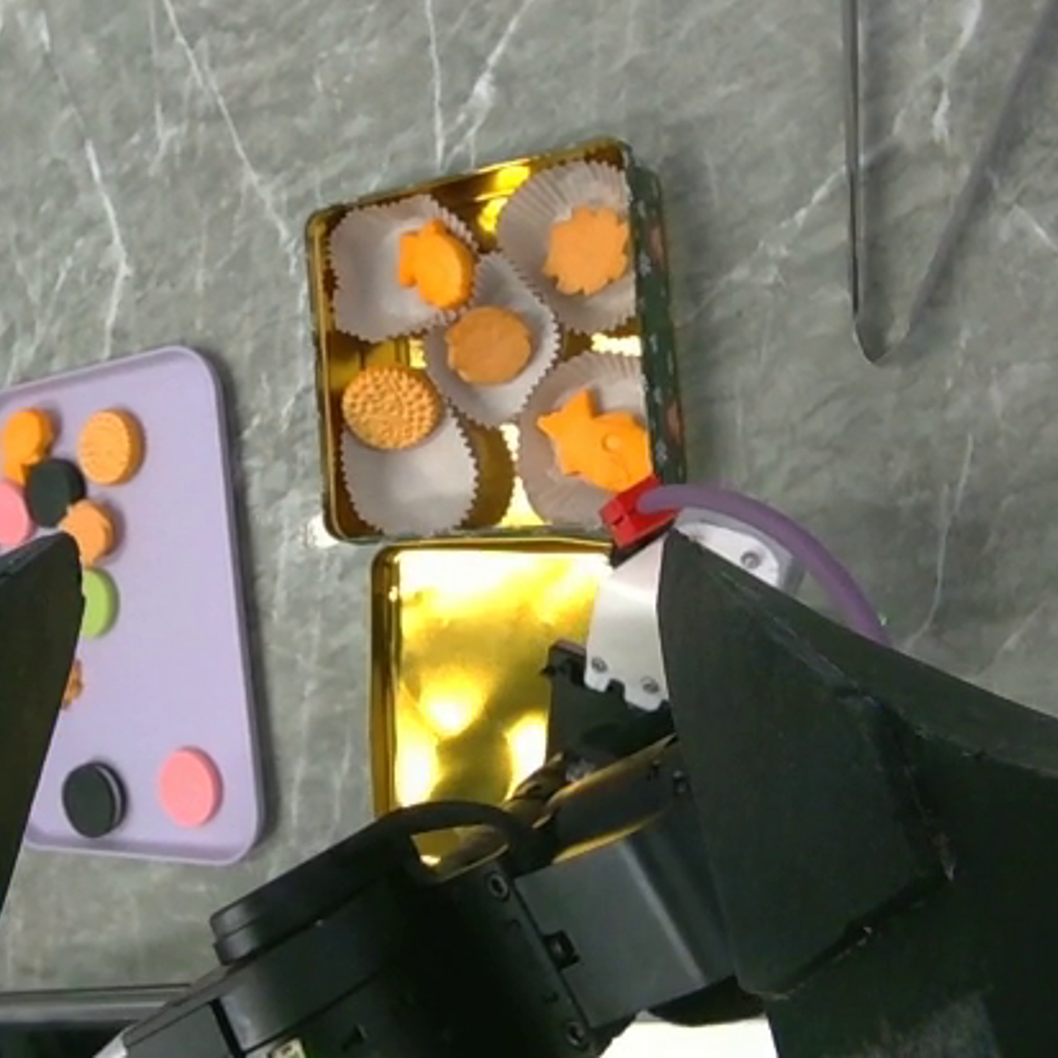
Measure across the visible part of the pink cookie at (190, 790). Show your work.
True size: about 4.6 cm
Edges: (190, 749), (190, 826)
Apparent size = 826 - 749 = 77 px
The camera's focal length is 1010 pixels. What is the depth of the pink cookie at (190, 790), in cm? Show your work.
Distance = focal length * true size / apparent size = 1010 * 4.6 / 77 = 60.3 cm
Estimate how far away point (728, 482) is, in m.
0.458
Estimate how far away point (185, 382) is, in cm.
61.7
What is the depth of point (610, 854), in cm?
22.6
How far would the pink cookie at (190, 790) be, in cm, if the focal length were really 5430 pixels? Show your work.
Distance = focal length * true size / apparent size = 5430 * 4.6 / 77 = 324.4 cm
